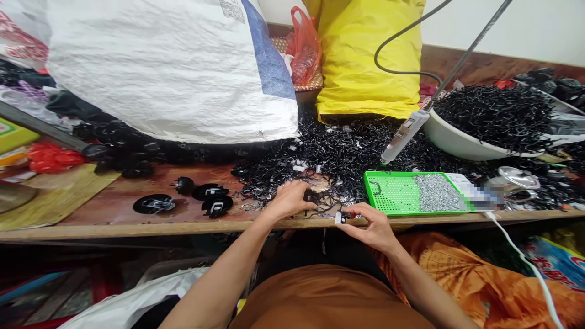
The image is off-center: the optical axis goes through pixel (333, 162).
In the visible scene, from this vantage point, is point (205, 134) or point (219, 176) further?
point (219, 176)

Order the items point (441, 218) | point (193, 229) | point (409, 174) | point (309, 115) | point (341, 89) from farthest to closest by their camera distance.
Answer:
1. point (309, 115)
2. point (341, 89)
3. point (409, 174)
4. point (441, 218)
5. point (193, 229)

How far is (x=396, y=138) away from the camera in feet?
1.000

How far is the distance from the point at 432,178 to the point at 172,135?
2.100 feet

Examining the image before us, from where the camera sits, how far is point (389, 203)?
1.170ft

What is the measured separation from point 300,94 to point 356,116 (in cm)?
27.5

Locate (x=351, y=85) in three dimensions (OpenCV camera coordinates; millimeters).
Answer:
(58, -328, 465)

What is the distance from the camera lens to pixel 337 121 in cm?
49.6

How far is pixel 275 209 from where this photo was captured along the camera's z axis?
0.241m

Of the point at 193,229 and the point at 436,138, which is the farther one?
the point at 436,138

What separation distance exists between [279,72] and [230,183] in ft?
1.268

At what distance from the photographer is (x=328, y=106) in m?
0.465

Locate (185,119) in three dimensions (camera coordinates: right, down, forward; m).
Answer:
(-0.285, -0.112, 0.281)

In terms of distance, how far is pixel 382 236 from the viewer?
0.756 ft

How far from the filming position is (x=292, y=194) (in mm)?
268

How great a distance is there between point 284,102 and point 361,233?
1.377 ft

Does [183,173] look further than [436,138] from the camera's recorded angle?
No

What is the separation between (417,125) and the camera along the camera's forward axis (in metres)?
0.269

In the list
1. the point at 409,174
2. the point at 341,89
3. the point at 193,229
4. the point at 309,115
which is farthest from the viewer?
the point at 309,115

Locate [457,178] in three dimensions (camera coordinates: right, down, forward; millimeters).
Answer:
(360, 62, 420)

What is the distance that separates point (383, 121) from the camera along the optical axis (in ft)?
1.574

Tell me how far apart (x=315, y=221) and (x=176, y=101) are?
41.6cm

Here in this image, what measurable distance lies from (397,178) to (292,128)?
341 millimetres
